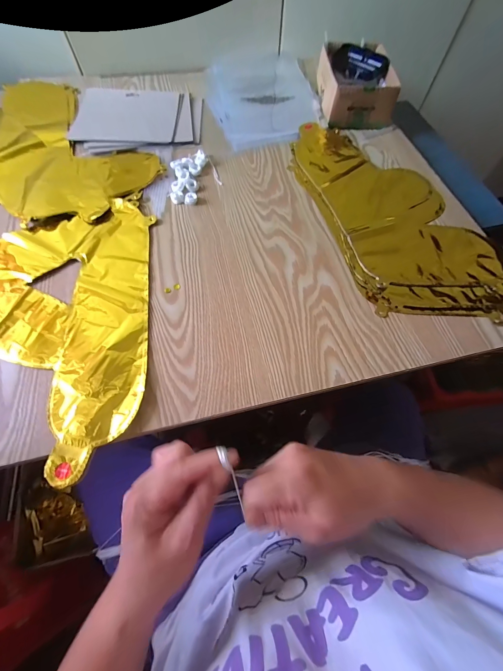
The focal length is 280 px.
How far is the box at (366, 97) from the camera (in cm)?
57.7
